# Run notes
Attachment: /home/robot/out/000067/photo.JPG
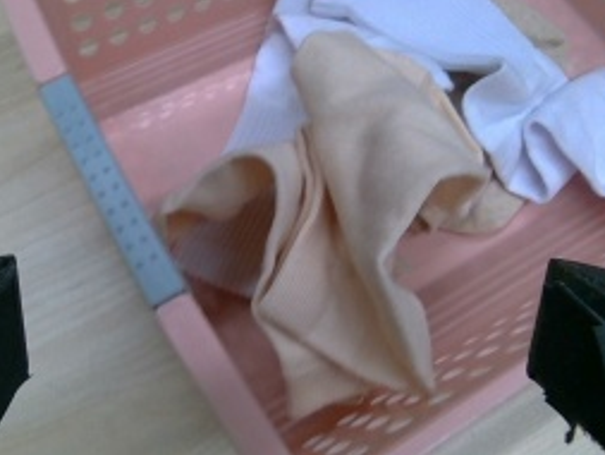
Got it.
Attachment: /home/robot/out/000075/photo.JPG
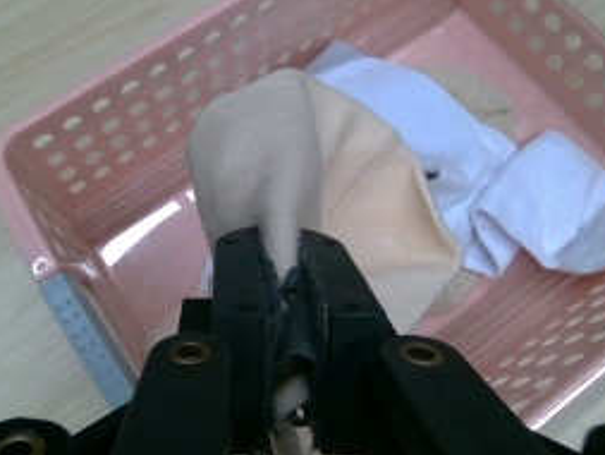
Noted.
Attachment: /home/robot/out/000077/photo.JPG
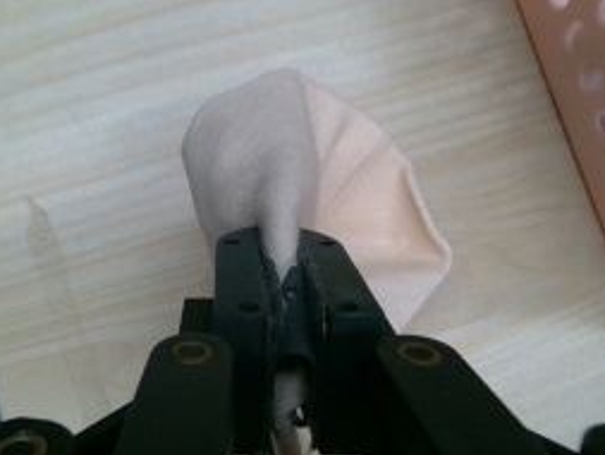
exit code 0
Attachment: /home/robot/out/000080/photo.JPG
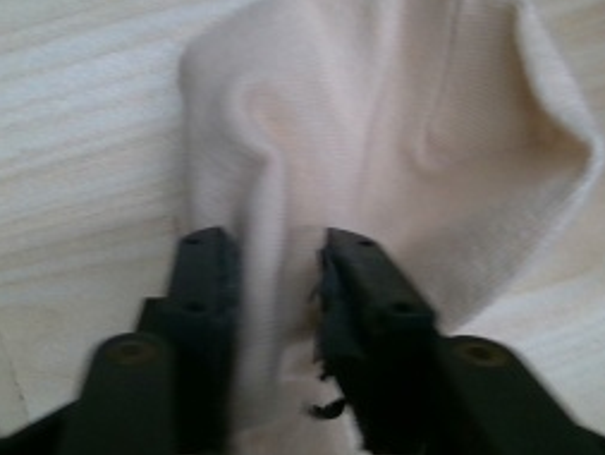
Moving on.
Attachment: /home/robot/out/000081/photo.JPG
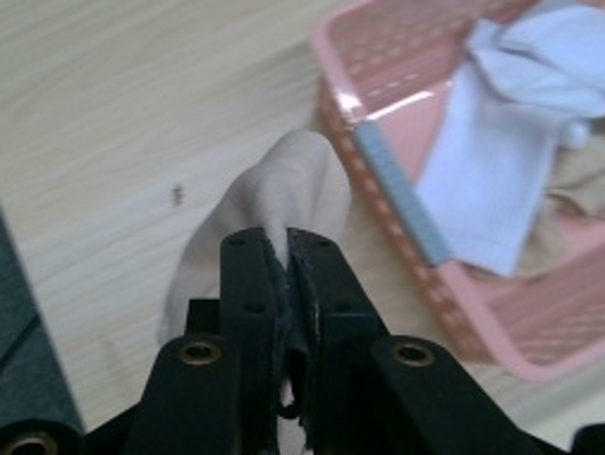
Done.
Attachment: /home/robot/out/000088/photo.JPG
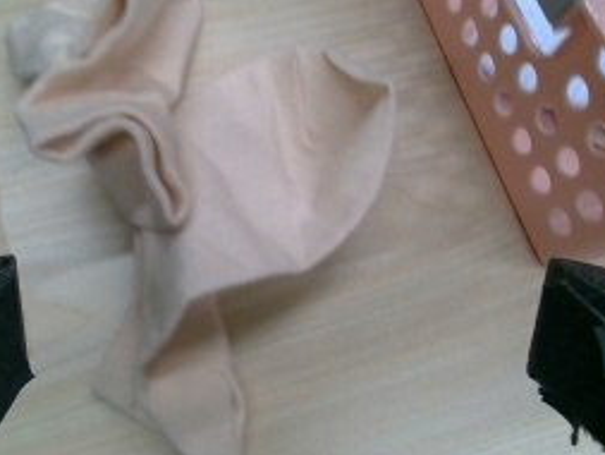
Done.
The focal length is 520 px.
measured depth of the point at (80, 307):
0.18 meters.
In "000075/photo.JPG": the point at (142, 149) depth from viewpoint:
0.27 meters.
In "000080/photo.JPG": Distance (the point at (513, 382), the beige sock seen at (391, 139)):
0.05 meters.
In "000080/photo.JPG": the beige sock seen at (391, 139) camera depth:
0.11 meters.
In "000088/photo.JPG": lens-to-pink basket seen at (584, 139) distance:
0.16 meters.
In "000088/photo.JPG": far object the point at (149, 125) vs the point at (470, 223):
The point at (470, 223).
